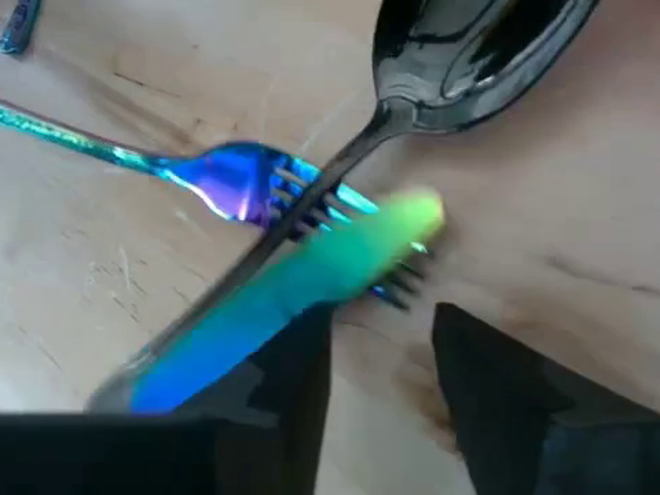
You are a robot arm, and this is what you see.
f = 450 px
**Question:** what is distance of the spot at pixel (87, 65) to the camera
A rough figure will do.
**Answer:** approx. 20cm

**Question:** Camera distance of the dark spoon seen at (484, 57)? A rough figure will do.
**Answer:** approx. 10cm

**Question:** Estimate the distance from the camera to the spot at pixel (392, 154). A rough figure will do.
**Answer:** approx. 13cm

